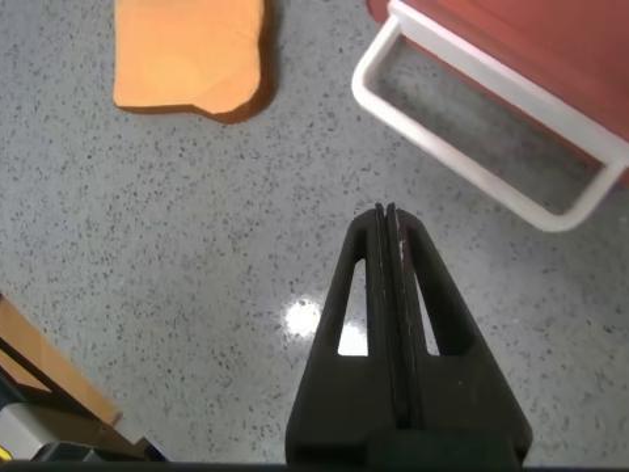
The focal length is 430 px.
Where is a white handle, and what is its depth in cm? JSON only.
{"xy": [539, 104], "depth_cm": 21.5}
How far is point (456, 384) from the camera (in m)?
0.073
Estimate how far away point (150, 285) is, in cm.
31.9
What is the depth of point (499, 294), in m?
0.269
